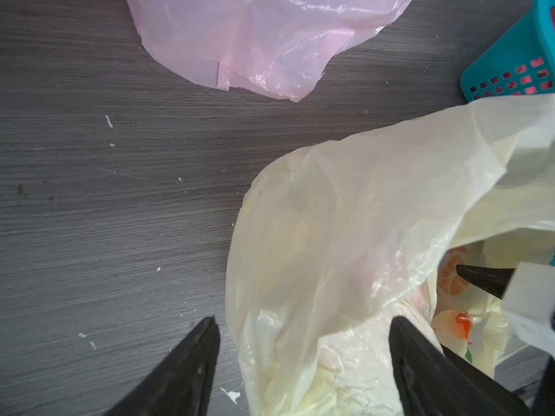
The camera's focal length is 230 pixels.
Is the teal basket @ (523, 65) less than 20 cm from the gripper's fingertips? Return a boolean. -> false
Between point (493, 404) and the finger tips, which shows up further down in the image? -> point (493, 404)
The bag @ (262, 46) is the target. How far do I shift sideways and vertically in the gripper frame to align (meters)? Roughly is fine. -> left 0.03, up 0.11
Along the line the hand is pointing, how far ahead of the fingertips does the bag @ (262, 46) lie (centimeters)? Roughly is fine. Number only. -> 14
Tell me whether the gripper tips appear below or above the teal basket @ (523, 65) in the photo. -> below
